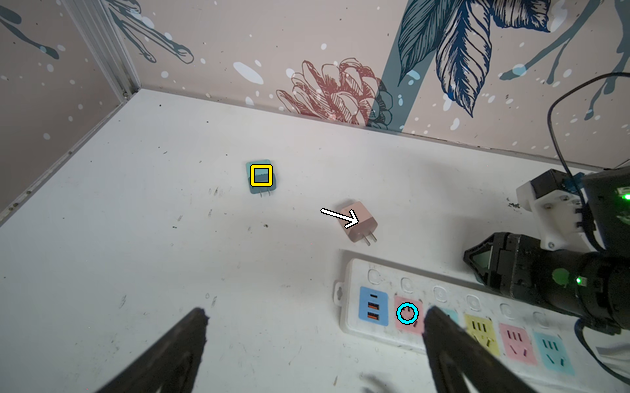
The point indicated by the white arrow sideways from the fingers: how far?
66 millimetres to the right

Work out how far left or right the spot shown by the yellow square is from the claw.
77 millimetres to the left

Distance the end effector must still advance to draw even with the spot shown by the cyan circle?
107 millimetres

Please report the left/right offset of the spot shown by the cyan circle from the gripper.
110 millimetres to the right

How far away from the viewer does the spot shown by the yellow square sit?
344 millimetres

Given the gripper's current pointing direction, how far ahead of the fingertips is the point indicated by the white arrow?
207 millimetres

